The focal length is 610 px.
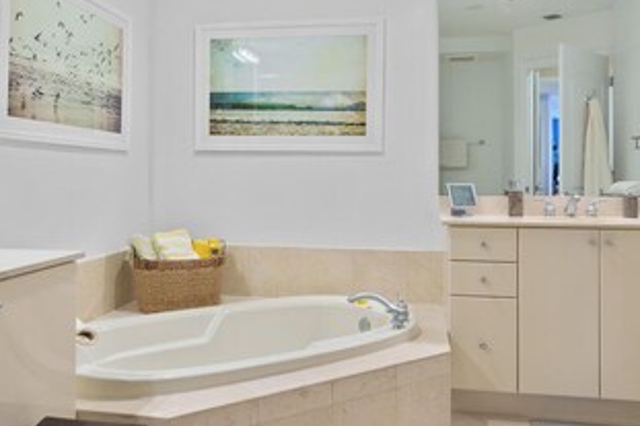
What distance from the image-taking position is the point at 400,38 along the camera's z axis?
310cm

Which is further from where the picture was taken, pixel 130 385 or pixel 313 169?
pixel 313 169

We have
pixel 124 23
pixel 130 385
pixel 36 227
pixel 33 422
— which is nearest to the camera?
pixel 33 422

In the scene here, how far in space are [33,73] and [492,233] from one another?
1.98 metres

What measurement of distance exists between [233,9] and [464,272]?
71.3 inches

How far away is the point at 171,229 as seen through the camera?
10.9ft

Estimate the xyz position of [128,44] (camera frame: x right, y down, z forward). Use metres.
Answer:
(-0.96, -0.85, 2.96)

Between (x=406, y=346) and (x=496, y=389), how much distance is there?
0.51 m

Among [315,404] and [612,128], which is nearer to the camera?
[315,404]

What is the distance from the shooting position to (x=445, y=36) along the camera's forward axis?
3.09 m

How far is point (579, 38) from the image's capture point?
3029mm

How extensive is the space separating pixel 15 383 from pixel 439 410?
1574 mm

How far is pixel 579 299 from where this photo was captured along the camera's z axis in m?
2.61

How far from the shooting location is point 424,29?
3081 millimetres

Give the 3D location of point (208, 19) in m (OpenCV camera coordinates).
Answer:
(-0.61, -1.05, 3.21)

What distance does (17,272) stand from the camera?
142 centimetres

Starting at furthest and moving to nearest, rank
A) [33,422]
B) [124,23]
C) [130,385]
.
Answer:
[124,23], [130,385], [33,422]

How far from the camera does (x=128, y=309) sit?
289 cm

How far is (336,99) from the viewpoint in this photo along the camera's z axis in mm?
3155

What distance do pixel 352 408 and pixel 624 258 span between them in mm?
1314

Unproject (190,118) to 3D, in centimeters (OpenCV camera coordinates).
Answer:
(-71, -52, 326)

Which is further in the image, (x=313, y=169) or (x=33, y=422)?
(x=313, y=169)

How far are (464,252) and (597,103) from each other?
3.59ft
